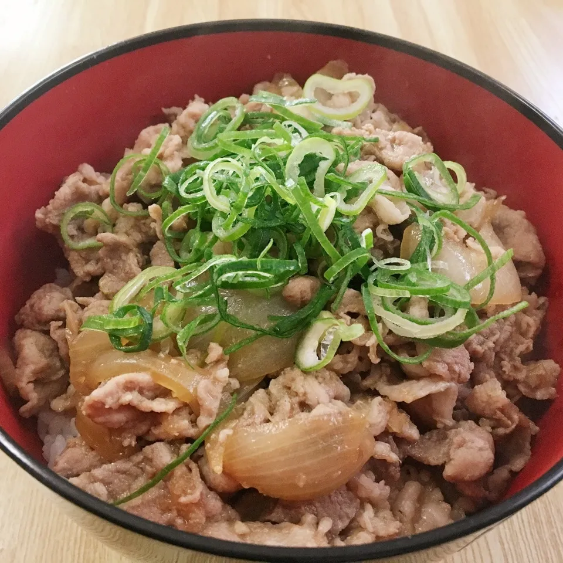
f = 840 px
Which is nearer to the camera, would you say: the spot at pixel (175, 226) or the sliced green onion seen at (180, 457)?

The sliced green onion seen at (180, 457).

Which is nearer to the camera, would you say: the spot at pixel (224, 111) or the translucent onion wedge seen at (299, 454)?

The translucent onion wedge seen at (299, 454).

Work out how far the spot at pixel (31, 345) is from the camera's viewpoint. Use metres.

0.215 metres.

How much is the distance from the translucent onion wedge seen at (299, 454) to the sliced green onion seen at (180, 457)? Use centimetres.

2.7 centimetres.

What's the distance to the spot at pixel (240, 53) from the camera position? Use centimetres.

27.4 centimetres.

